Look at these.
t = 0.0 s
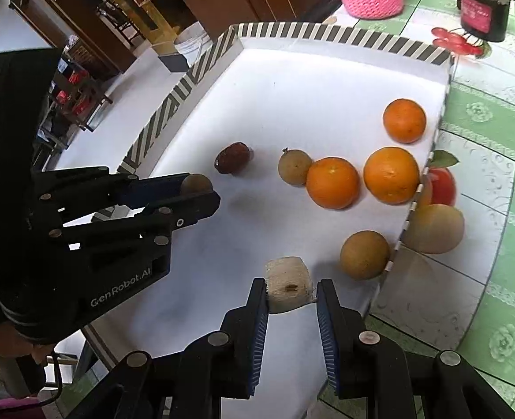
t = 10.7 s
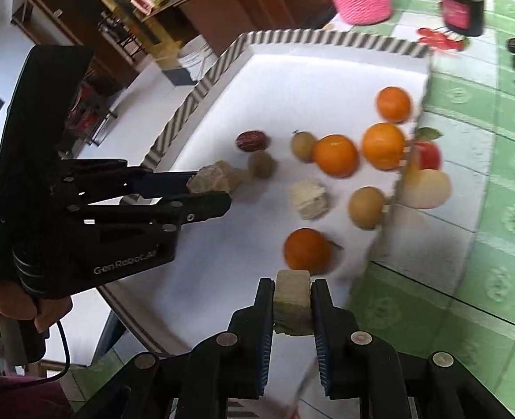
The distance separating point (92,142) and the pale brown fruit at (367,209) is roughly 130.1 inches.
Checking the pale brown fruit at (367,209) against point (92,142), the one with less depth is the pale brown fruit at (367,209).
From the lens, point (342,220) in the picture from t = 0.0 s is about 6.4 inches away.
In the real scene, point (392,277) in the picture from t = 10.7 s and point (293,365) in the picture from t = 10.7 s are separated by 3.4 inches, point to point.
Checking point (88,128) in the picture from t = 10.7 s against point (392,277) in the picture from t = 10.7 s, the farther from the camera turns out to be point (88,128) in the picture from t = 10.7 s.
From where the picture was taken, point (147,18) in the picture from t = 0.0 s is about 58.6 inches away.
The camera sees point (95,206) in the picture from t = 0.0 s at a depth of 6.0 inches.
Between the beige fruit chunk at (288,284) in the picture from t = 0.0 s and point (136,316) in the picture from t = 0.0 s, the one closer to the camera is the beige fruit chunk at (288,284) in the picture from t = 0.0 s.
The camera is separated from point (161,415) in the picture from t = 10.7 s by 2.0 inches.
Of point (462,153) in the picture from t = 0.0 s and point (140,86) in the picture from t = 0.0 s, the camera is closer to point (462,153) in the picture from t = 0.0 s.
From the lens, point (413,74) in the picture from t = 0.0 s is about 7.0 inches away.
